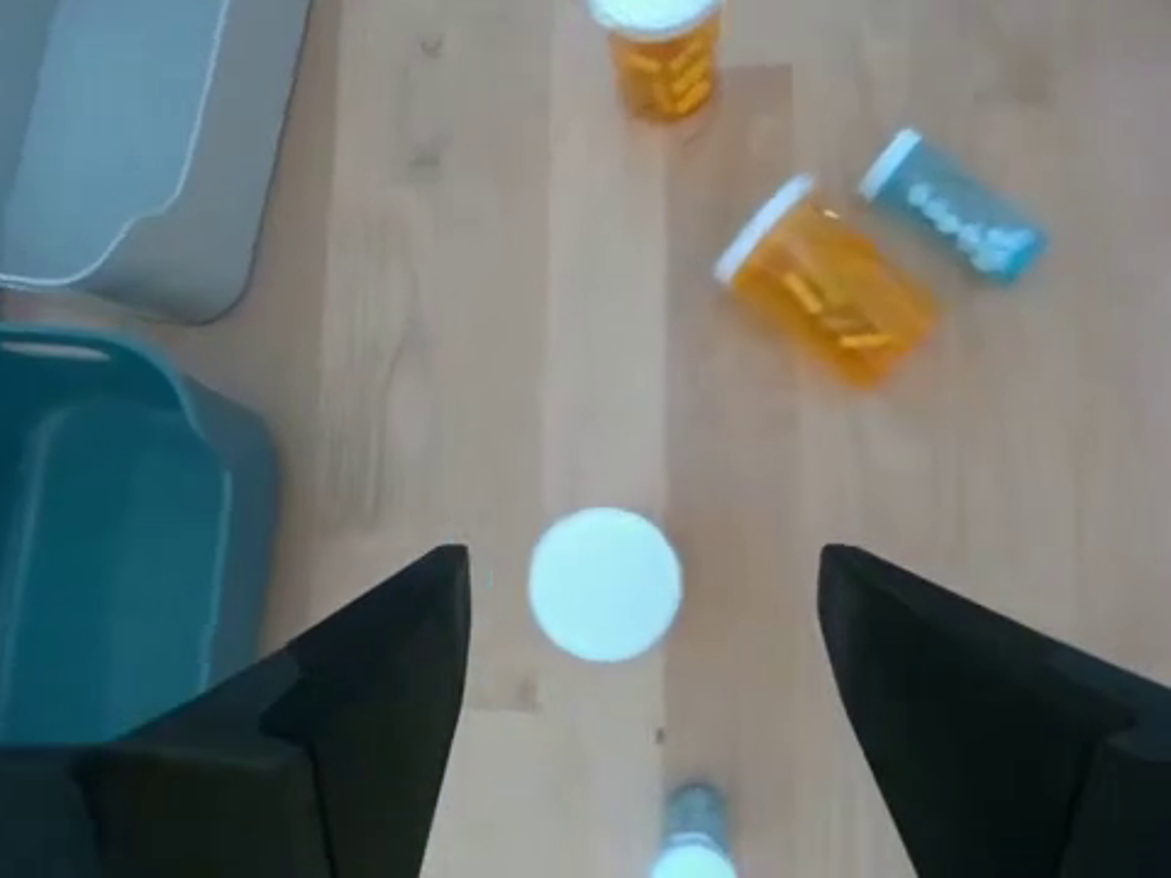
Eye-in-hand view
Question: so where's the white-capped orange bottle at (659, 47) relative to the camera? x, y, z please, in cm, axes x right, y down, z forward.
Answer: [2.7, -13.1, 25.7]

